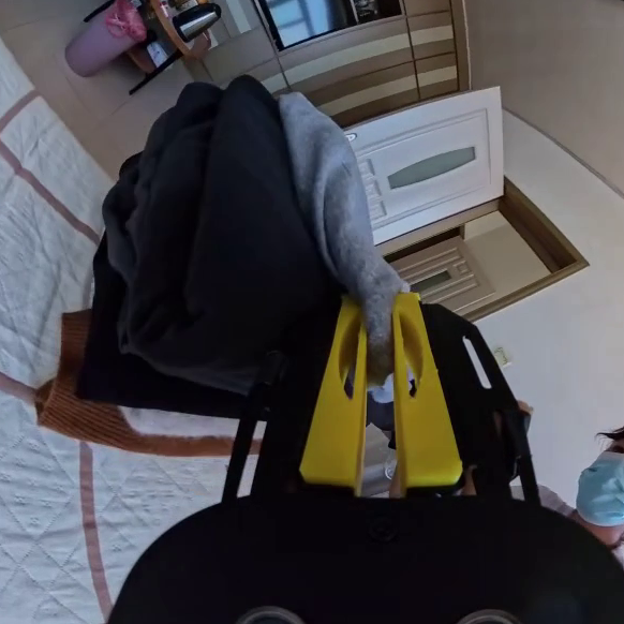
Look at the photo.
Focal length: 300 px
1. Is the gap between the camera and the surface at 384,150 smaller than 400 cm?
yes
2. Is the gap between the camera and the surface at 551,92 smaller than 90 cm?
no
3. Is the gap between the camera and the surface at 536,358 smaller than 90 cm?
no
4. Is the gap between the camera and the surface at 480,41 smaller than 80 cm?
no
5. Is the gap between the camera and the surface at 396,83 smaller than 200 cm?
no
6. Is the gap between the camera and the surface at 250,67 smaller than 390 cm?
yes
